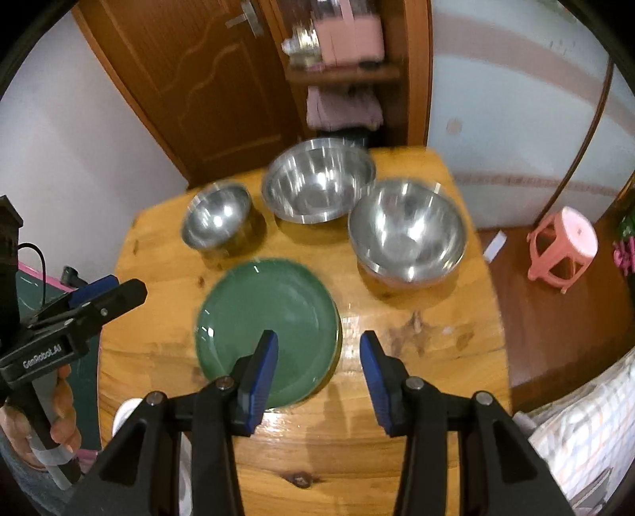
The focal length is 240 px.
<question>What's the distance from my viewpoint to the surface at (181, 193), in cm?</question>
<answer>135.5 centimetres.</answer>
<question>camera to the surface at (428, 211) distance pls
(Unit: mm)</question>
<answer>232 millimetres.</answer>
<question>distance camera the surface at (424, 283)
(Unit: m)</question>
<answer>0.200 metres.</answer>
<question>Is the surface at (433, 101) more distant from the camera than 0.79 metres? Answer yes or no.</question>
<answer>No.</answer>
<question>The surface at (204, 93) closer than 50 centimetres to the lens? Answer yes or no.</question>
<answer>No.</answer>
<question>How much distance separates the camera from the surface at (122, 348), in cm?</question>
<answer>30.8 centimetres.</answer>
